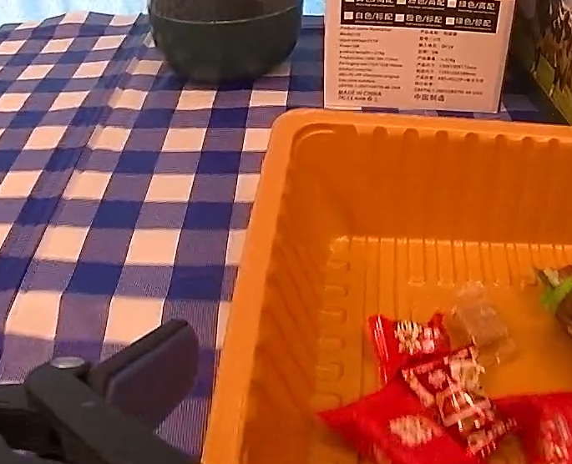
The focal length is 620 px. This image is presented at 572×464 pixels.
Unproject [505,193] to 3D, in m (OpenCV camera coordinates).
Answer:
(0.115, -0.020, 0.314)

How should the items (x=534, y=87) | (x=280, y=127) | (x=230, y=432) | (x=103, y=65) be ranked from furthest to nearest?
1. (x=103, y=65)
2. (x=534, y=87)
3. (x=280, y=127)
4. (x=230, y=432)

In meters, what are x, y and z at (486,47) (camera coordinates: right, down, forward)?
(0.139, -0.131, 0.410)

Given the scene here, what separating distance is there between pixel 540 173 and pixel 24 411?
283 millimetres

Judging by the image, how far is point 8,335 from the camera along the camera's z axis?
0.300 meters

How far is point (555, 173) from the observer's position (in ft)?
0.997

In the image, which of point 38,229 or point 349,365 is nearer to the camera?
point 349,365

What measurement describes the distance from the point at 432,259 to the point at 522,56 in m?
0.235

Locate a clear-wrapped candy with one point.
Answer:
(483,323)

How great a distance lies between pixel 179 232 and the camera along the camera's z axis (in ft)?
1.166

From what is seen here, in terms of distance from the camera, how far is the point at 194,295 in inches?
12.57

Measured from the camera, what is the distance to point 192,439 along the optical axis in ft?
0.855

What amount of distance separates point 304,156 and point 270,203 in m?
0.050

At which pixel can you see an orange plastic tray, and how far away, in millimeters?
(503, 139), 299 millimeters

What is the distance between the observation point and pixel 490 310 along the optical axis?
0.934ft

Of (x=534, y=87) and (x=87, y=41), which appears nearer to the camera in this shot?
(x=534, y=87)

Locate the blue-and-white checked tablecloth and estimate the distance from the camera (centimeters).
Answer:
(27, 231), 35.6 centimeters

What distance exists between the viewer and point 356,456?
24.6 centimetres

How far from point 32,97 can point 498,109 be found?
1.230ft

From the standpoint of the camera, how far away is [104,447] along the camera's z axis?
7.6cm
